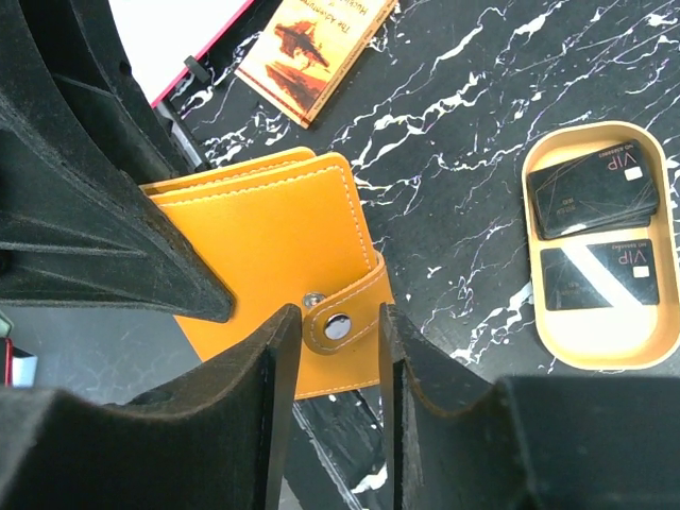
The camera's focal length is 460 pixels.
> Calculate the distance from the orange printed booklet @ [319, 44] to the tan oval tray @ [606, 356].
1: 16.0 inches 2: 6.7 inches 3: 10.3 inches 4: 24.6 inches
1: 16.0 inches
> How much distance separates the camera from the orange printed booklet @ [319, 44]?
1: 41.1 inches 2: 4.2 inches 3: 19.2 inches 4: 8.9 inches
3: 19.2 inches
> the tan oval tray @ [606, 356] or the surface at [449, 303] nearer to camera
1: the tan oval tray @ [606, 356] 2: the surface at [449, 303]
1: the tan oval tray @ [606, 356]
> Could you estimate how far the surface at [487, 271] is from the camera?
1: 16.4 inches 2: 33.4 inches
1: 16.4 inches
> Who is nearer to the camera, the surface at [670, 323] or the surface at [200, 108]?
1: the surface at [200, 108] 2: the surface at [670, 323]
2: the surface at [670, 323]
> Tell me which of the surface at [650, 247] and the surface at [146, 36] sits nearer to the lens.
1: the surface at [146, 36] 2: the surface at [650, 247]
2: the surface at [650, 247]
